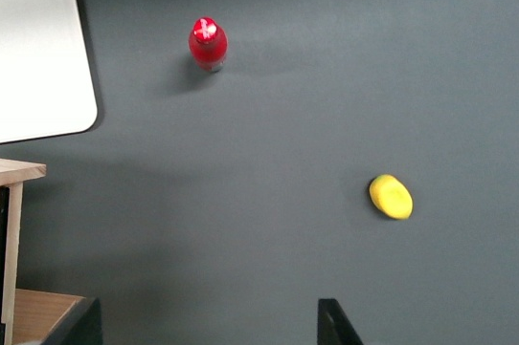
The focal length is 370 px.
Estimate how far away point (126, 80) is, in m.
0.607
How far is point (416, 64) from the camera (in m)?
0.618
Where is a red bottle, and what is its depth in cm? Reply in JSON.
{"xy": [207, 43], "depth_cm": 43.9}
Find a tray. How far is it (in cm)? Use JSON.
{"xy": [5, 55], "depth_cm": 59.4}
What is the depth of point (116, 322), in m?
0.669
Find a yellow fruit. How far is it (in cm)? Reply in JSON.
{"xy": [392, 196], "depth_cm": 61.0}
